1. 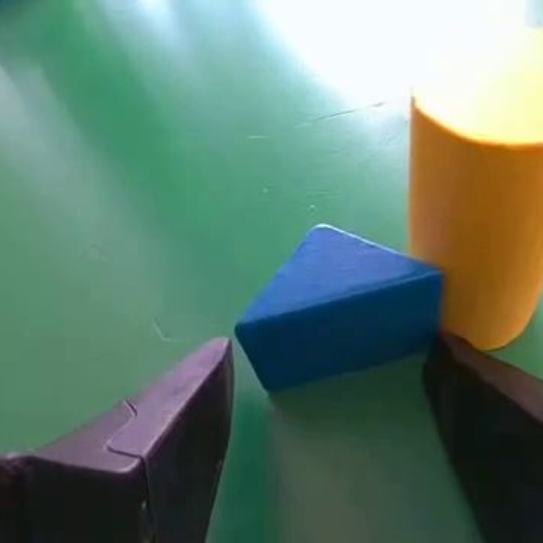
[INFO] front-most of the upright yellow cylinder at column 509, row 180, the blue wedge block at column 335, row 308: the upright yellow cylinder
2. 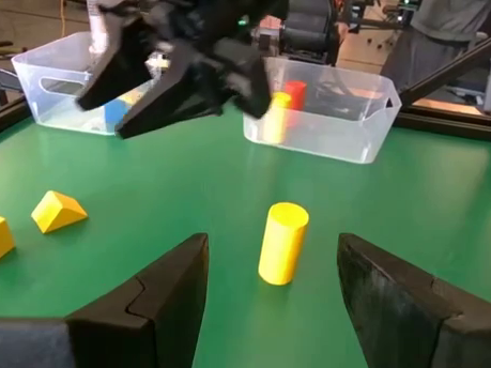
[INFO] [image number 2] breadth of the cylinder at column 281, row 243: 1.2 inches
